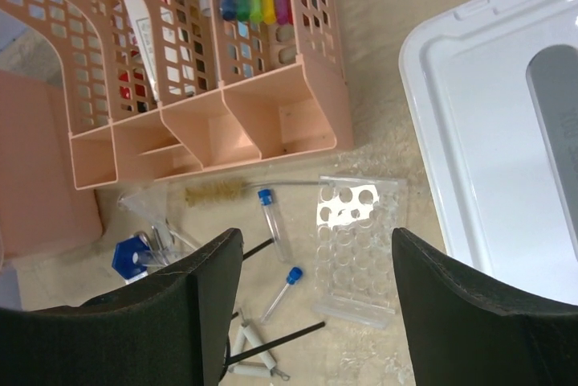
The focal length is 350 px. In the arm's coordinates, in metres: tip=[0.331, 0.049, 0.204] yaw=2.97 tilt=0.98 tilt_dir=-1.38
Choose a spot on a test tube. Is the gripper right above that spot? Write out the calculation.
Test tube: at (295, 273)
Spot straight below the gripper: (417, 213)
Offset right in the picture ≈ -0.128 m
Offset up in the picture ≈ -0.067 m
Picture right, in the arm's axes = (cos(yaw), sin(yaw)) = (cos(2.97), sin(2.97)) = (-0.985, 0.171)
Picture up, in the arm's axes = (-sin(yaw), cos(yaw)) = (-0.171, -0.985)
Move = offset right × picture right + offset up × picture up = -0.128 × (-0.985, 0.171) + (-0.067) × (-0.171, -0.985) = (0.138, 0.044) m
Target = tip + move = (0.331, 0.049) + (0.138, 0.044) = (0.469, 0.093) m
Length of the move = √(0.138² + 0.044²) = 0.145 m
Lined up (within 0.02 m)? 0.145 ≥ 0.02, so no
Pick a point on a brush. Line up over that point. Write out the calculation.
Brush: at (232, 189)
Spot straight below the gripper: (417, 213)
Offset right in the picture ≈ -0.214 m
Offset up in the picture ≈ 0.024 m
Picture right, in the arm's axes = (cos(yaw), sin(yaw)) = (cos(2.97), sin(2.97)) = (-0.985, 0.171)
Picture up, in the arm's axes = (-sin(yaw), cos(yaw)) = (-0.171, -0.985)
Move = offset right × picture right + offset up × picture up = -0.214 × (-0.985, 0.171) + 0.024 × (-0.171, -0.985) = (0.207, -0.060) m
Target = tip + move = (0.331, 0.049) + (0.207, -0.060) = (0.538, -0.011) m
Length of the move = √(0.207² + (-0.060)²) = 0.216 m
Lined up to begin with (within 0.02 m)? 0.216 ≥ 0.02, so no
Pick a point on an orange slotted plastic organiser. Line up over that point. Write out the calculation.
Orange slotted plastic organiser: at (262, 112)
Spot straight below the gripper: (417, 213)
Offset right in the picture ≈ -0.145 m
Offset up in the picture ≈ 0.100 m
Picture right, in the arm's axes = (cos(yaw), sin(yaw)) = (cos(2.97), sin(2.97)) = (-0.985, 0.171)
Picture up, in the arm's axes = (-sin(yaw), cos(yaw)) = (-0.171, -0.985)
Move = offset right × picture right + offset up × picture up = -0.145 × (-0.985, 0.171) + 0.100 × (-0.171, -0.985) = (0.126, -0.123) m
Target = tip + move = (0.331, 0.049) + (0.126, -0.123) = (0.457, -0.074) m
Length of the move = √(0.126² + (-0.123)²) = 0.176 m
Lined up to begin with (within 0.02 m)? 0.176 ≥ 0.02, so no
